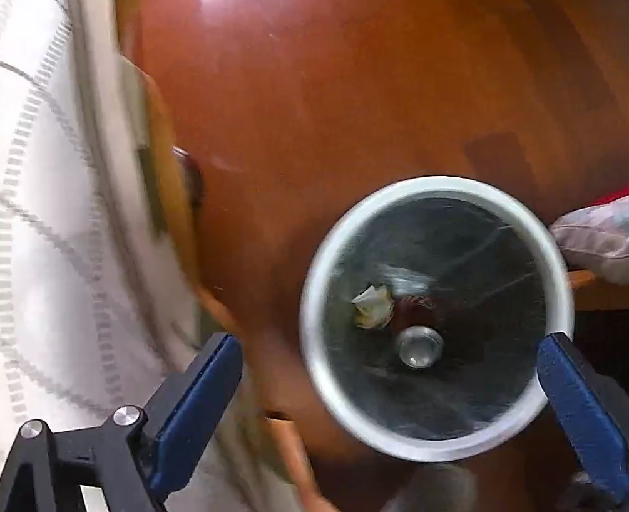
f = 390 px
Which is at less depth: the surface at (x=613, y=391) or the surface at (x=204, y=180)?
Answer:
the surface at (x=613, y=391)
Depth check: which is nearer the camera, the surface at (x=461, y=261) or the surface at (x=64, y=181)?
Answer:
the surface at (x=64, y=181)
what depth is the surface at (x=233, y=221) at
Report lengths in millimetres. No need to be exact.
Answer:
roughly 556 millimeters
